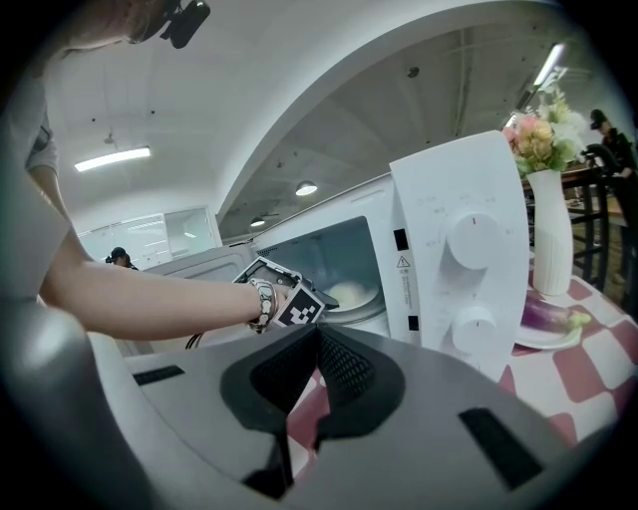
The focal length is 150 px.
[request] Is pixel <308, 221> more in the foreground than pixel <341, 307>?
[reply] yes
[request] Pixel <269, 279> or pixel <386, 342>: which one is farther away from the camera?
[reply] pixel <269, 279>
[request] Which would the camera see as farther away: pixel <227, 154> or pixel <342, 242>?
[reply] pixel <227, 154>
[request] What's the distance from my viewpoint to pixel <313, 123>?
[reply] 2345 mm
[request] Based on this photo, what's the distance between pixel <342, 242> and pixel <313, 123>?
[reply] 3089 mm
